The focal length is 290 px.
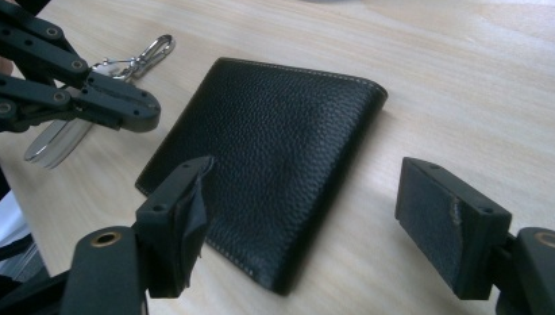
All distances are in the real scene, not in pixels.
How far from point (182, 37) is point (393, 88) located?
0.178 m

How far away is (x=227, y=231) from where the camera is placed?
137 millimetres

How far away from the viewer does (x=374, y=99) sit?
133 mm

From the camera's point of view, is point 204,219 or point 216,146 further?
point 216,146

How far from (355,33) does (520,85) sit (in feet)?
0.284

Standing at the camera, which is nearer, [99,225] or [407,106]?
[407,106]

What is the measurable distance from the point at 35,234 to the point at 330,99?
0.227 metres

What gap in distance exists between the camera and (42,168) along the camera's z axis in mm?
243

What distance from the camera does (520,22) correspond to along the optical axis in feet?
0.446

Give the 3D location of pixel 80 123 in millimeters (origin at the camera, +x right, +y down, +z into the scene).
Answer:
(-157, -27, 233)

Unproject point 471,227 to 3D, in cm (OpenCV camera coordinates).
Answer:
(4.4, 1.6, 6.6)

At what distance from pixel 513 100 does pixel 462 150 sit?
3.1 centimetres

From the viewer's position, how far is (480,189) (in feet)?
0.377

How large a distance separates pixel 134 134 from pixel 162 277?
169mm

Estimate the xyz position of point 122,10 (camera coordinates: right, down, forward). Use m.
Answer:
(-0.165, -0.156, 0.309)

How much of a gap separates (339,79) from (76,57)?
14.4cm

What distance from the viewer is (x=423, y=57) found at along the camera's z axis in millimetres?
148

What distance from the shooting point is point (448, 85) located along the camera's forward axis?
0.137 m

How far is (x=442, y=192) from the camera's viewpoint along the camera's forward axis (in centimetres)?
7.5

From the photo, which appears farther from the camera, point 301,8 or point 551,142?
point 301,8

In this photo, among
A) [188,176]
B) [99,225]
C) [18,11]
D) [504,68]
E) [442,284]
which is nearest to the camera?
[188,176]

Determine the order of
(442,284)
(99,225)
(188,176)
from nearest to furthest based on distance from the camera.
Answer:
(188,176) < (442,284) < (99,225)

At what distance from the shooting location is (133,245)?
0.062 m
